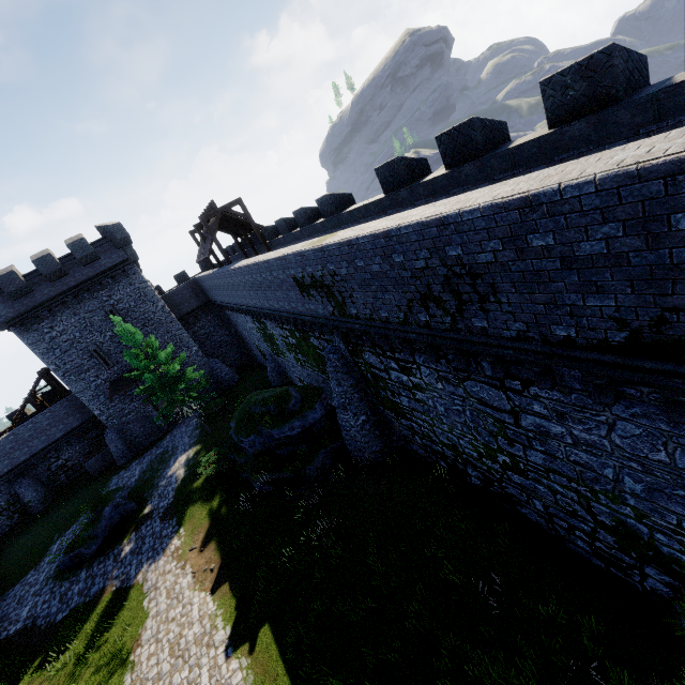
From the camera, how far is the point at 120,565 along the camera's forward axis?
60.0ft

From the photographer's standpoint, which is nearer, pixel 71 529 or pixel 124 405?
pixel 71 529

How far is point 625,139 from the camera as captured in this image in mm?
6441

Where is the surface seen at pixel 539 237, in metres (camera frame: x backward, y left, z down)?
(-4.59, -2.64, -1.41)

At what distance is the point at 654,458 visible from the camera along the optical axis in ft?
19.3

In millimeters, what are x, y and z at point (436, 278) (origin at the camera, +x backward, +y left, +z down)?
(-6664, -1822, -1239)

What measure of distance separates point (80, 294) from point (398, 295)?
29938mm

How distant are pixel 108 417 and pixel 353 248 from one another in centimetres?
3096

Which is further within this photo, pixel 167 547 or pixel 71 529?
pixel 71 529

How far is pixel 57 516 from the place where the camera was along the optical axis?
27094mm

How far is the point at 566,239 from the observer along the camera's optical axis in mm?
4340

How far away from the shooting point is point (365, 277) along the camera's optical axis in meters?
8.67

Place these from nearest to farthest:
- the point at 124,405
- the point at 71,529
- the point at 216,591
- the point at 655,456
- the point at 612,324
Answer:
1. the point at 612,324
2. the point at 655,456
3. the point at 216,591
4. the point at 71,529
5. the point at 124,405

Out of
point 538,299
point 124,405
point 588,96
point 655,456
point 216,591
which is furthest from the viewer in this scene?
point 124,405

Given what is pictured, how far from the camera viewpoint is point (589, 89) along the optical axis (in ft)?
21.7

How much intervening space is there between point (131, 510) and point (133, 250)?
20.1 meters

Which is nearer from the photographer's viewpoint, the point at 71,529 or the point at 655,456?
the point at 655,456

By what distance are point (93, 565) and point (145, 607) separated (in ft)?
21.2

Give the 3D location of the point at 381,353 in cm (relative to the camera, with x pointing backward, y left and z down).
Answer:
(-1187, -135, 39)

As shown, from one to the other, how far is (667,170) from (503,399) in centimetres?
577

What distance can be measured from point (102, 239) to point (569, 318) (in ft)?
108

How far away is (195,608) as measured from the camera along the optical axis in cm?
1390

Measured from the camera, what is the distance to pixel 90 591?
693 inches
